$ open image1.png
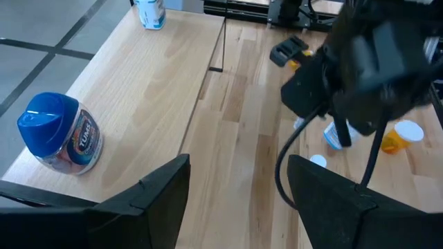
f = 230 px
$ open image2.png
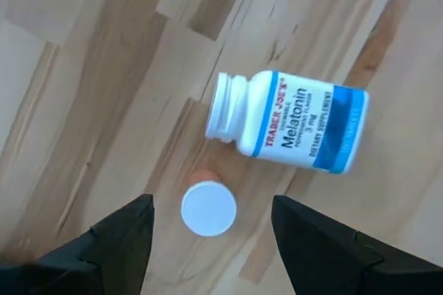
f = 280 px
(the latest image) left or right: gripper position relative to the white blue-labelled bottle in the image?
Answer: left
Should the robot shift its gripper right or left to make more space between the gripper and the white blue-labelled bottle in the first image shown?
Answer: right
